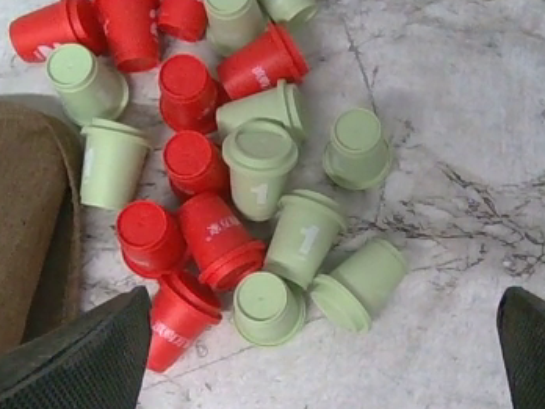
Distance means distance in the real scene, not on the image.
pixel (223, 268) ↔ pixel (332, 85) distance: 12.7 cm
range pixel (282, 65) to pixel (422, 303): 14.4 cm
pixel (422, 303) range from camera: 31.3 cm
est. distance pixel (271, 160) to pixel (30, 276): 12.4 cm
sensor-to-pixel (271, 160) distance: 29.4 cm
